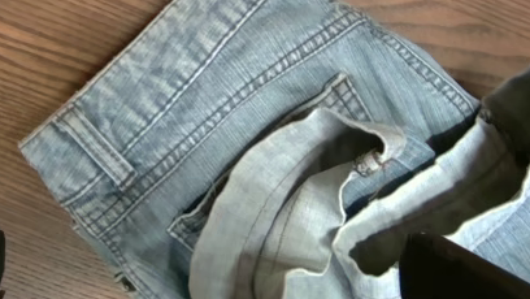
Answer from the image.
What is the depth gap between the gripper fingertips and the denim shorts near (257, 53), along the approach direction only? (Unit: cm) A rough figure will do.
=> 14 cm
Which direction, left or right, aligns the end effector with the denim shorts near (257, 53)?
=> right
